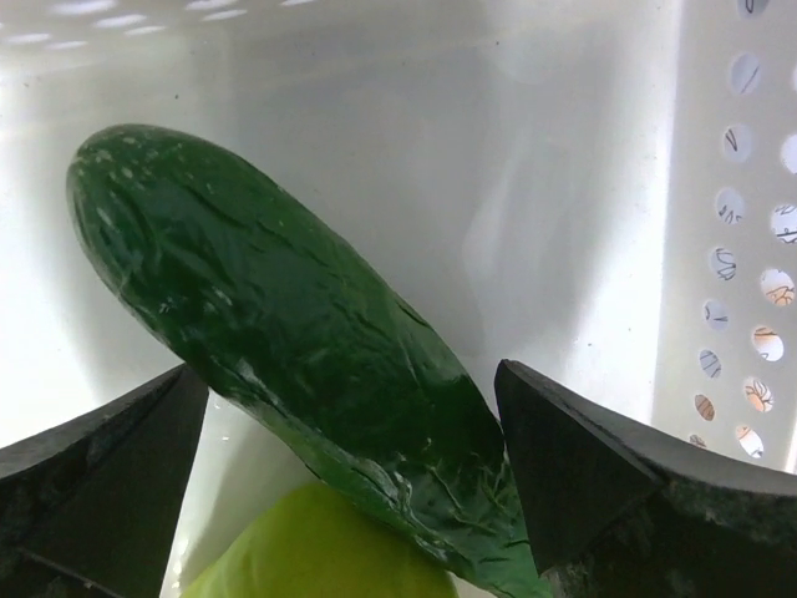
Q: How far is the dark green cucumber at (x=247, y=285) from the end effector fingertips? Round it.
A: 0.06 meters.
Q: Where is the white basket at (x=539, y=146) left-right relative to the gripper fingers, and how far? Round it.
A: 0.05 meters right.
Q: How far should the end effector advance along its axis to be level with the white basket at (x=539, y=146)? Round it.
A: 0.03 meters.
